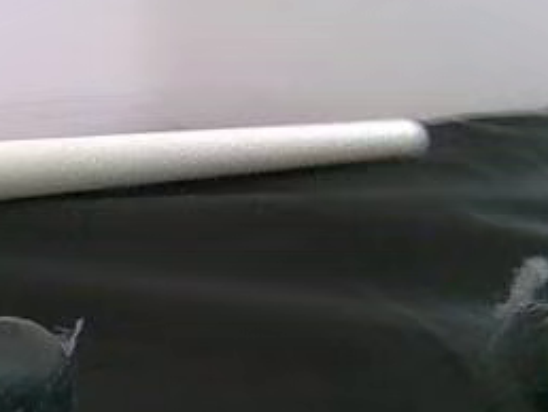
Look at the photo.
The spot at pixel (232,249) and the spot at pixel (249,387) differ in depth, and the closer of them is the spot at pixel (249,387).
Measured from the camera, the spot at pixel (411,162) is 64.2 cm away.
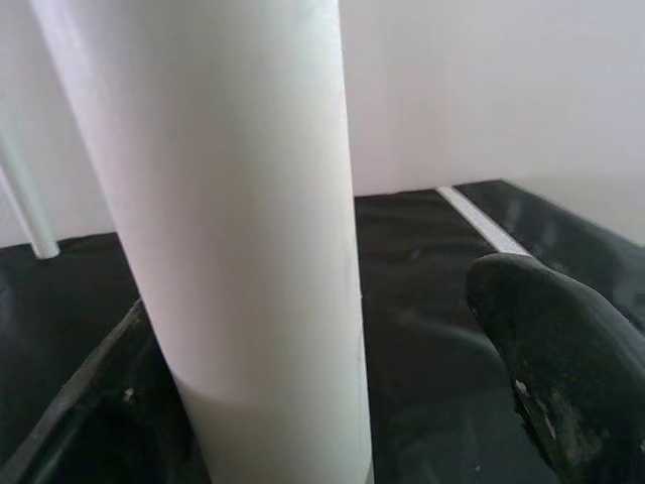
The spot at pixel (166,171) and the spot at pixel (524,336) differ in depth, and the closer of them is the spot at pixel (166,171).
Measured from the camera, the spot at pixel (292,430) is 6.3 cm away.
